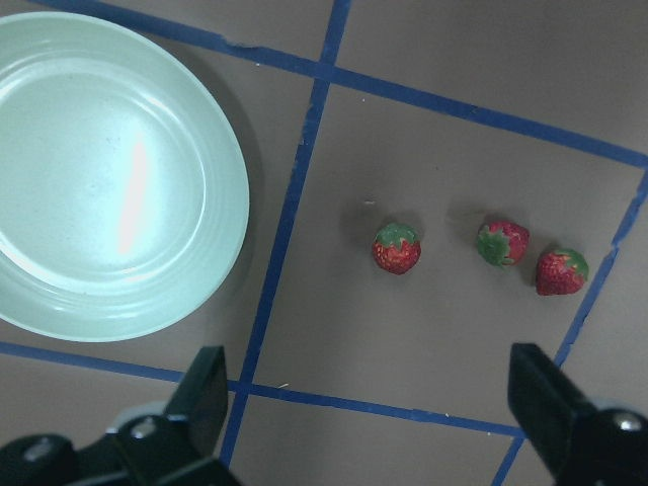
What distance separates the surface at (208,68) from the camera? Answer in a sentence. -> It's roughly 28.1 cm from the lens.
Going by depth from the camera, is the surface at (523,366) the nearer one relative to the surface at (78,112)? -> Yes
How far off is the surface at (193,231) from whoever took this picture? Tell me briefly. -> 30.6 cm or so.
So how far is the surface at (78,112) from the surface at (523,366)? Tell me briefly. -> Looks like 27.3 cm.
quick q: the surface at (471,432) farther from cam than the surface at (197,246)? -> Yes
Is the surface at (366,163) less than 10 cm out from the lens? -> No
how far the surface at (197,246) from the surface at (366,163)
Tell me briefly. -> 12.2 cm or so.
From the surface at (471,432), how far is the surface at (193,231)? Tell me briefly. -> Estimated: 28.0 cm.
